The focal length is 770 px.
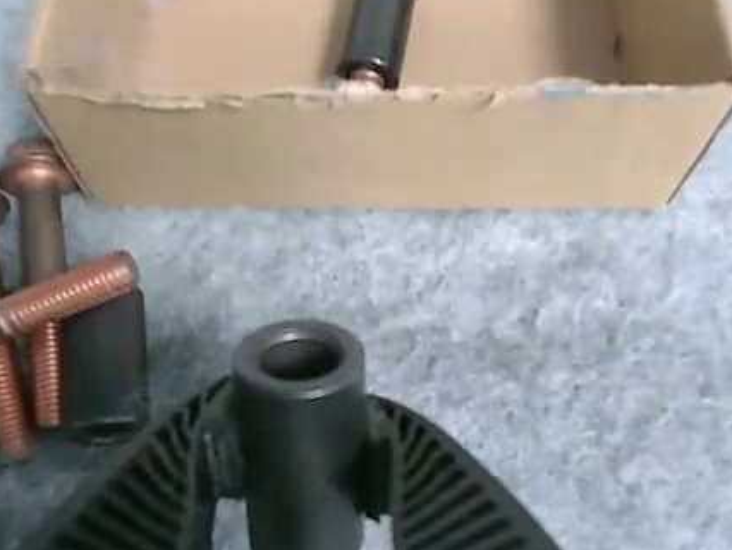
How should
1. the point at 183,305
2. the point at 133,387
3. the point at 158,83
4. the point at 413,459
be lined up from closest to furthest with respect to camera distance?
the point at 413,459
the point at 133,387
the point at 183,305
the point at 158,83

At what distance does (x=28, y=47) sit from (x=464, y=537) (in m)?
0.135

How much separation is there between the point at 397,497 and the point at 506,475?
3.09 inches

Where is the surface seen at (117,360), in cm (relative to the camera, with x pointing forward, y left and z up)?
(17.3, 5.6, -1.9)

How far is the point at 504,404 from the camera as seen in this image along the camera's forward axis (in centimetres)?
18.1

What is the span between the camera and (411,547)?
3.63 inches

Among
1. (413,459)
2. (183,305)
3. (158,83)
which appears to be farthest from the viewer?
(158,83)

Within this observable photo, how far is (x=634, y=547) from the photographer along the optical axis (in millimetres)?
167

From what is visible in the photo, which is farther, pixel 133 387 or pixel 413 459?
pixel 133 387

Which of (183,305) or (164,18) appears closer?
(183,305)

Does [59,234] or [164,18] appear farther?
[164,18]

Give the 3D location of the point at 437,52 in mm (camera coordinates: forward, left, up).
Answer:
(231, -21, 67)

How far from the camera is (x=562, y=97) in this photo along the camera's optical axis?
0.163 meters

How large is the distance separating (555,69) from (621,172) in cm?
5.2

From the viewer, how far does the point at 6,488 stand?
0.171m

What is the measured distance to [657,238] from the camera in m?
0.204

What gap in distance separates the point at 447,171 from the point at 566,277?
4.1cm

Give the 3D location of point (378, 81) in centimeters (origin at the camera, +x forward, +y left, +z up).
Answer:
(21.1, -0.4, 5.3)

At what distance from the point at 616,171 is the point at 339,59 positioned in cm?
8.9

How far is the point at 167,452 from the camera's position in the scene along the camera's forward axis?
0.106 meters

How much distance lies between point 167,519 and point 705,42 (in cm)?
15.6

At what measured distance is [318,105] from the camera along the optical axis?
16.4 centimetres

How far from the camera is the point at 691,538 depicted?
168 mm
